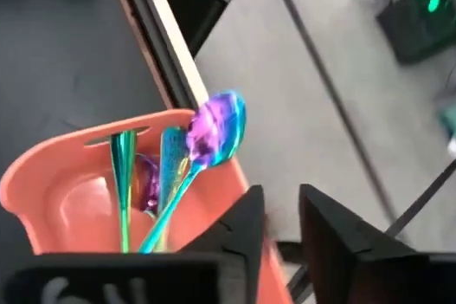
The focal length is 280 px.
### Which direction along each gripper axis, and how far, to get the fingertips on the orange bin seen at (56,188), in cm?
Left: 16 centimeters, then down: 5 centimeters, then forward: 9 centimeters.

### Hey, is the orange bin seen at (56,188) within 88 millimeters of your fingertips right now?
No.

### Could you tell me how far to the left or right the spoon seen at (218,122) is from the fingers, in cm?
Left: 4 centimeters.

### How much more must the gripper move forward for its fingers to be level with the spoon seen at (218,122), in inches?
~4 inches.

